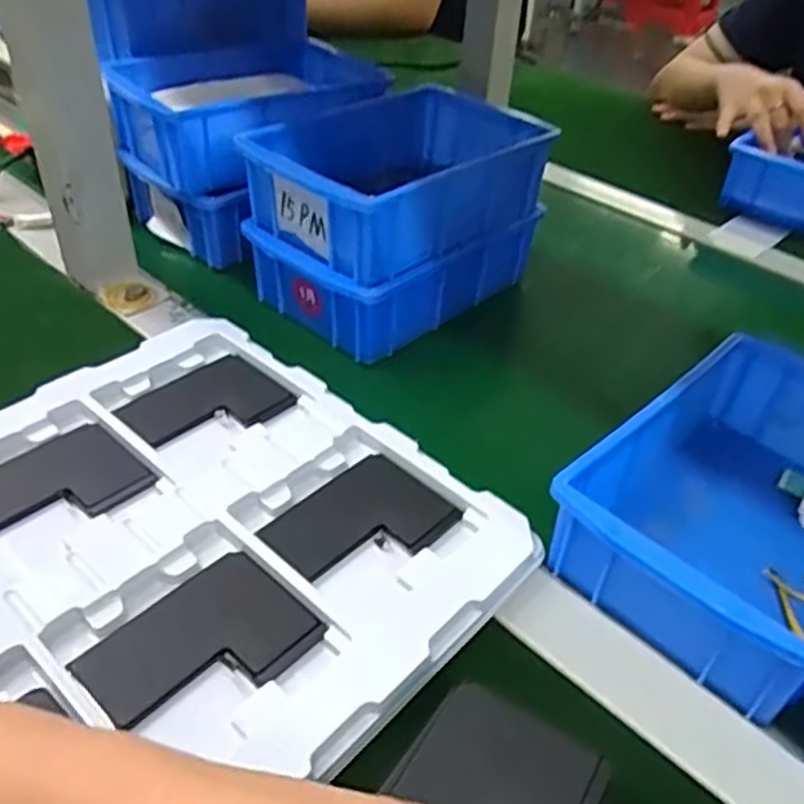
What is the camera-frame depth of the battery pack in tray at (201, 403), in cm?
45.8
